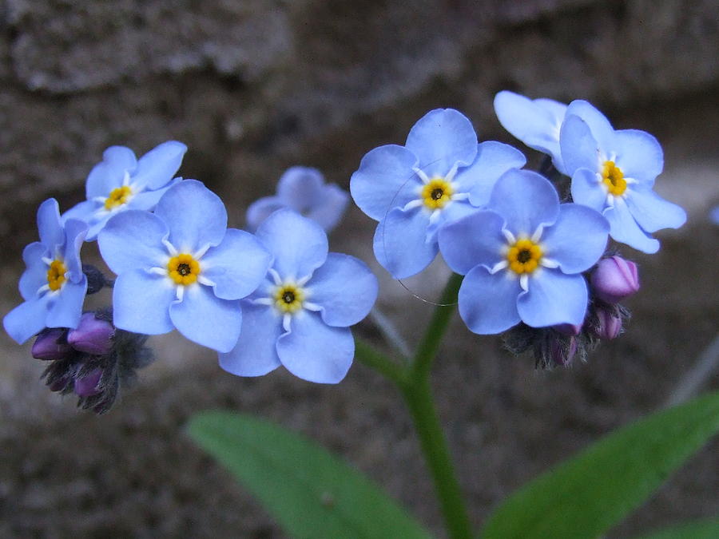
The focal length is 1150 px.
[request] Please tell me the depth of the green stem seen at (x=437, y=326) as seen from the camera. Roughly is fine. Reply in plain English.
[reply] The camera is 62 millimetres from the green stem seen at (x=437, y=326).
[request] Give an estimate of the overall length of the flower cluster seen at (x=329, y=293). Roughly is fine. Reply in plain English.
[reply] I'd guess 33 millimetres.
